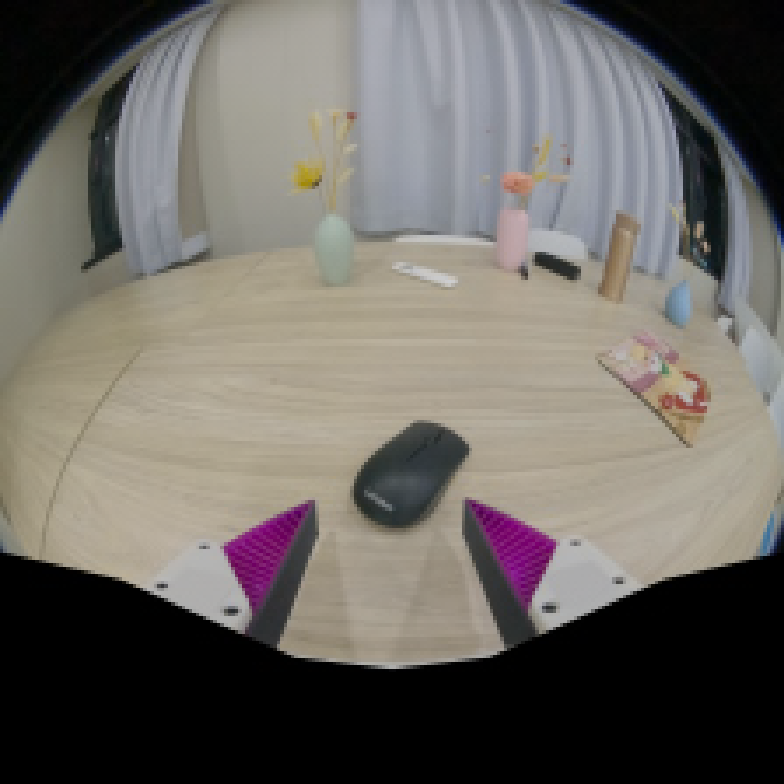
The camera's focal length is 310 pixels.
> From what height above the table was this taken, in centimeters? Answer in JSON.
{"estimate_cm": 22}
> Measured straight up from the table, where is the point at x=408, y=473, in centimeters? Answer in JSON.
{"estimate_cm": 3}
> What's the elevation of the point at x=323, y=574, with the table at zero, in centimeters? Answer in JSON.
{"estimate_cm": 0}
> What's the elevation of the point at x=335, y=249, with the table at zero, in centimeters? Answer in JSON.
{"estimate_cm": 8}
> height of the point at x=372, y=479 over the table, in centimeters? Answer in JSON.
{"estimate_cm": 3}
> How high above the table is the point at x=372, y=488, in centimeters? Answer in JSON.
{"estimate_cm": 3}
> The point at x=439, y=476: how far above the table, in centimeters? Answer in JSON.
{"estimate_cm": 2}
